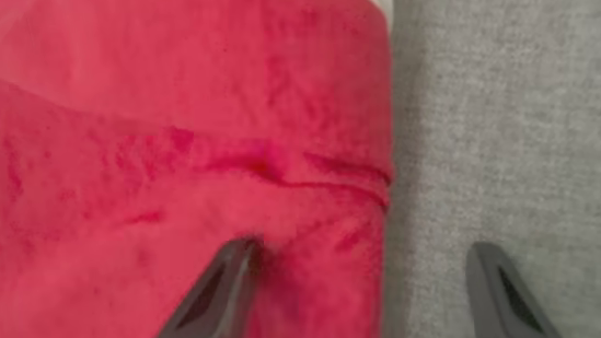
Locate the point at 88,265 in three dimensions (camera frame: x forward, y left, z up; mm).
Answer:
(117, 44, -20)

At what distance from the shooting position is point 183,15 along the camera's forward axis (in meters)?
0.093

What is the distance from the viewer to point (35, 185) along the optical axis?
0.121 m

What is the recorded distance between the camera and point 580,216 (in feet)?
0.270

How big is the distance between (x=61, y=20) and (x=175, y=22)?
2.2 centimetres

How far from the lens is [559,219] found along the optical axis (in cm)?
8.4

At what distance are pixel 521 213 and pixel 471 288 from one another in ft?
0.051

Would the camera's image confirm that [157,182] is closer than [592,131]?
No

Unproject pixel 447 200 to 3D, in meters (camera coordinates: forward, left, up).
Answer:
(0.095, -0.026, -0.006)

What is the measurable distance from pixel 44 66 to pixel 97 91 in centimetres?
1.2

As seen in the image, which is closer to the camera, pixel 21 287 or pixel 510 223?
pixel 510 223

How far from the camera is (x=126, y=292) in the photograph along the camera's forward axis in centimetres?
11.5

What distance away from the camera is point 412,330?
9.4 cm

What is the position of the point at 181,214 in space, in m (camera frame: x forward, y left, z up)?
(0.110, 0.023, -0.009)

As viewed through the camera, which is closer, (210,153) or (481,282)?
(481,282)

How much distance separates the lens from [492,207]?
3.56 inches

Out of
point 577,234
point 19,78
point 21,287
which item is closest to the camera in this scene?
point 577,234

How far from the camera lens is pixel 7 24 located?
104mm

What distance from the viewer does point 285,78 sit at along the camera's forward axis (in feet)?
0.295

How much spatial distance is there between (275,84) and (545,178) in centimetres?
4.8

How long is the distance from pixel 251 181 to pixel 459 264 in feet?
0.133

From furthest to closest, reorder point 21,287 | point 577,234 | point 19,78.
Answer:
point 21,287 > point 19,78 > point 577,234

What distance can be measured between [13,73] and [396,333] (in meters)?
0.083
